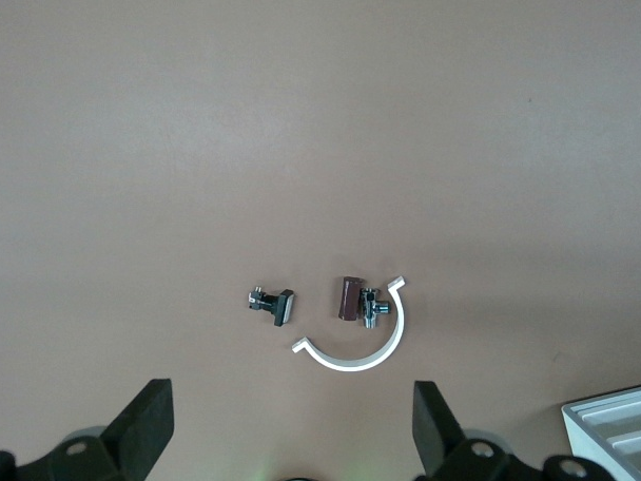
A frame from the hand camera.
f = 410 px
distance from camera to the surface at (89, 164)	61 centimeters
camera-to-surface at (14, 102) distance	60 centimeters
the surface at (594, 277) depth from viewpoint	60 centimeters
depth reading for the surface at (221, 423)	66 centimeters
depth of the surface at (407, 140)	58 centimeters
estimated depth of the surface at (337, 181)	60 centimeters
